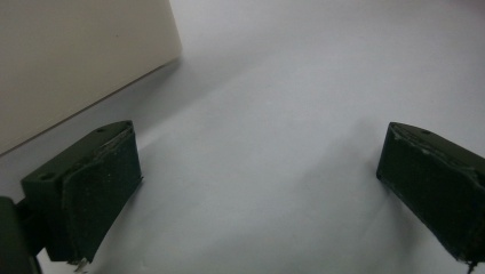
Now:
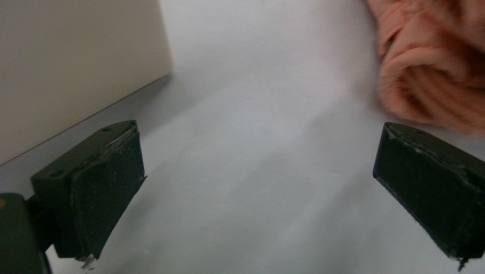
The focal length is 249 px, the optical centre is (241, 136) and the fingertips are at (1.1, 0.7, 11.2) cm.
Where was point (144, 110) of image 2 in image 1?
[149, 99]
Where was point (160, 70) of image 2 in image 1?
[167, 53]
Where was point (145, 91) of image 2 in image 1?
[151, 78]
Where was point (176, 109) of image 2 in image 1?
[186, 98]
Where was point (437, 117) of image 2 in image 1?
out of view
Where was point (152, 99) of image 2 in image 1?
[159, 88]
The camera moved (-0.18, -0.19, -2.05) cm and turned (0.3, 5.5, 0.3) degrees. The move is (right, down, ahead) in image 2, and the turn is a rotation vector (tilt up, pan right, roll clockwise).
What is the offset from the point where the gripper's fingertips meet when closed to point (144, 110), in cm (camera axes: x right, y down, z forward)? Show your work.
In image 1: (149, 99)
Lens distortion: small
Corrected for the turn = (149, 99) rotated by (-0.3, -5.5, -0.3) degrees = (121, 99)
Shift in x = 121 − 144 = -23 px
Pixels from centre = 121 − 241 = -120 px
Depth = (focal length × move right − pixels from centre × move ahead) ÷ shift = (249 × (-0.18) − (-120) × (-2.05)) ÷ (-23) = (-44.82 − 246) ÷ (-23) = -290.82 ÷ (-23) = 12.6 cm
Right of the camera = (x − centre x) × depth ÷ focal length = (144 − 241) × 12.6 ÷ 249 = -4.9 cm
Down from the camera = (y − centre y) × depth ÷ focal length = (110 − 136) × 12.6 ÷ 249 = -1.3 cm
Offset = (right, down, depth) − fingertips = (-4.9, -1.3, 12.6) − (1.1, 0.7, 11.2) = (-6.0, -2.0, 1.4) cm
Between the fingers? no
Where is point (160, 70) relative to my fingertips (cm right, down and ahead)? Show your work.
In image 1: (167, 53)
Lens distortion: small
Corrected for the turn = (167, 53) rotated by (-0.3, -5.5, -0.3) degrees = (140, 52)
Shift in x = 140 − 160 = -20 px
Pixels from centre = 140 − 241 = -101 px
Depth = (focal length × move right − pixels from centre × move ahead) ÷ shift = (249 × (-0.18) − (-101) × (-2.05)) ÷ (-20) = (-44.82 − 207.05) ÷ (-20) = -251.87 ÷ (-20) = 12.6 cm
Right of the camera = (x − centre x) × depth ÷ focal length = (160 − 241) × 12.6 ÷ 249 = -4.1 cm
Down from the camera = (y − centre y) × depth ÷ focal length = (70 − 136) × 12.6 ÷ 249 = -3.3 cm
Offset = (right, down, depth) − fingertips = (-4.1, -3.3, 12.6) − (1.1, 0.7, 11.2) = (-5.2, -4.0, 1.4) cm
Between the fingers? no
